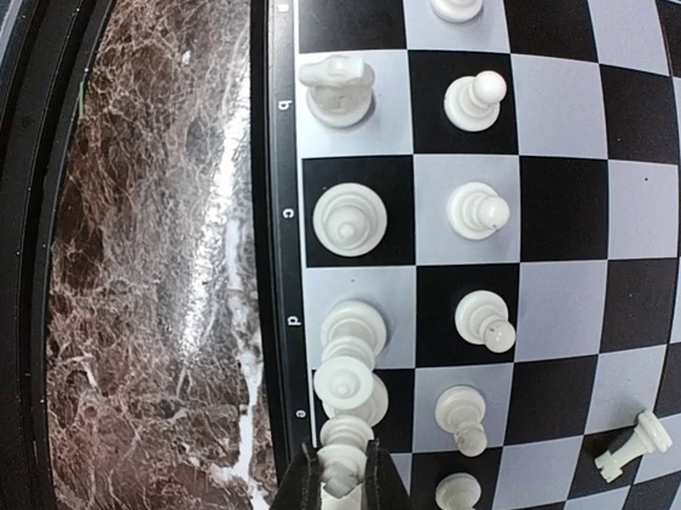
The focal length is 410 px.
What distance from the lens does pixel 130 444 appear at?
152 millimetres

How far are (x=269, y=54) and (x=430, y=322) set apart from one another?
0.092 meters

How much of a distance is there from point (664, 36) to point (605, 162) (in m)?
0.059

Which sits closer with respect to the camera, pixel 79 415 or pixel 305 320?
pixel 305 320

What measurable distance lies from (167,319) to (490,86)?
0.424ft

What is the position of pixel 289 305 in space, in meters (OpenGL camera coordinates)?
(-0.015, -0.015, -0.121)

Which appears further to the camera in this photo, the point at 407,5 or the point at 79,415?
the point at 79,415

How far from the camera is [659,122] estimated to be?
10.6 centimetres

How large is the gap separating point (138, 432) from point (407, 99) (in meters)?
0.163

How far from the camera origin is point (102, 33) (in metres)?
0.129

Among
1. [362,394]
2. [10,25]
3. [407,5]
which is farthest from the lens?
[10,25]

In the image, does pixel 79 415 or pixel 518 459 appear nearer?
pixel 518 459

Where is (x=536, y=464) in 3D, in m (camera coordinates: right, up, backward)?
(0.070, -0.075, -0.123)

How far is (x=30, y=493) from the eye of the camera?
16.4cm

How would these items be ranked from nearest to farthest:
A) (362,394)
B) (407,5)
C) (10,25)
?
(362,394) < (407,5) < (10,25)

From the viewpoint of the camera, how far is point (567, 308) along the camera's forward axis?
116 mm

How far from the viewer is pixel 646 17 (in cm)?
10.1

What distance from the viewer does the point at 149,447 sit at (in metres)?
0.151

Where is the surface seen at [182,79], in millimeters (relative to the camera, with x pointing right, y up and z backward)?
(-56, 62, -130)

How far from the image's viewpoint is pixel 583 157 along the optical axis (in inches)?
4.31

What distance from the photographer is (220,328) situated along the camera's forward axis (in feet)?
0.463

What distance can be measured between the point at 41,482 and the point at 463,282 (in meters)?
0.235

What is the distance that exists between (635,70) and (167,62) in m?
0.162
